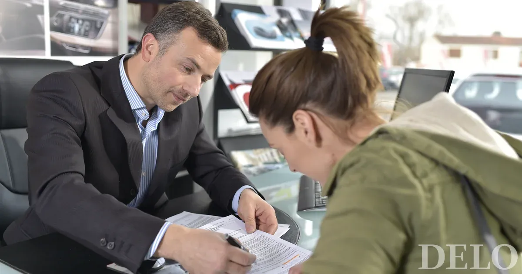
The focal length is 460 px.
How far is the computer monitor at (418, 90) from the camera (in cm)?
167.5
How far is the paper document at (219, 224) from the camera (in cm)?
127.2
